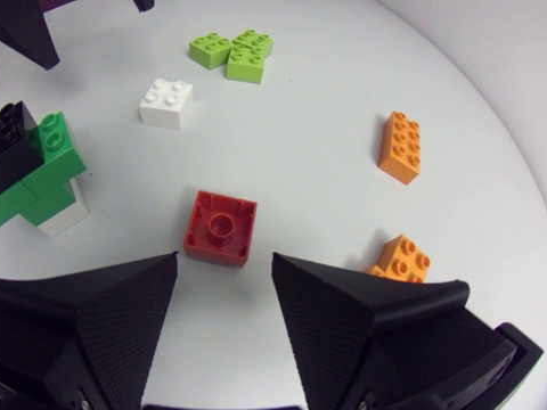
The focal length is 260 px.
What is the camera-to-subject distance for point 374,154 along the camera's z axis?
0.676 feet

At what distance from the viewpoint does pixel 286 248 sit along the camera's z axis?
0.499 feet

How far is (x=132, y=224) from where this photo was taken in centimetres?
13.5

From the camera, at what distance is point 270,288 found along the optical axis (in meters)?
0.140

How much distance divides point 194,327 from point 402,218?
16.3 centimetres

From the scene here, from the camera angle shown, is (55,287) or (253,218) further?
(253,218)

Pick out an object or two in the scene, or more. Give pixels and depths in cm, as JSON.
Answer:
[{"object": "red brick", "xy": [221, 227], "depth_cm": 13.2}]

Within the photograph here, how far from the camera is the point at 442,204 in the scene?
204 mm

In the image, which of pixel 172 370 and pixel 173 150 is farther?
pixel 173 150

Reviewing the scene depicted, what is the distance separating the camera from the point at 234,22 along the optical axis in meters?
0.267

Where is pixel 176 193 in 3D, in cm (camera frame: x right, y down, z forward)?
(-5.9, -0.7, 15.1)

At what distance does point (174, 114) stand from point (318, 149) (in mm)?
108

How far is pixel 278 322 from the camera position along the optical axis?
13.2 cm

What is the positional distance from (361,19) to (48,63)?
499 millimetres

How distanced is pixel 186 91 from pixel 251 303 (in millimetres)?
147

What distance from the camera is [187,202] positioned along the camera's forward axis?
15.0cm

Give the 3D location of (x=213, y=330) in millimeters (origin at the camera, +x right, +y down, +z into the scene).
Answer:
(-29, 67, 122)

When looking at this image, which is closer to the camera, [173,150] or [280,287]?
[280,287]
